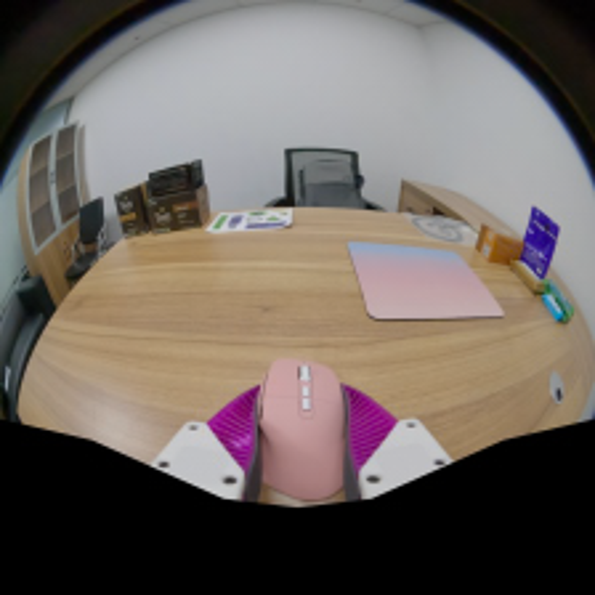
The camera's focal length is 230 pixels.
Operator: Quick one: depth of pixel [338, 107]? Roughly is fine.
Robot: 119 centimetres.
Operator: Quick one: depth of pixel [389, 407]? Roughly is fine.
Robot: 18 centimetres.
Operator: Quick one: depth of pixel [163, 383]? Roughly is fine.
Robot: 20 centimetres.
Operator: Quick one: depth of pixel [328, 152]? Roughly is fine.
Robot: 113 centimetres.
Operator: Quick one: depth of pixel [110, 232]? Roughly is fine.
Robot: 169 centimetres.
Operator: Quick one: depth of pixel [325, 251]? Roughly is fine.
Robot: 41 centimetres.
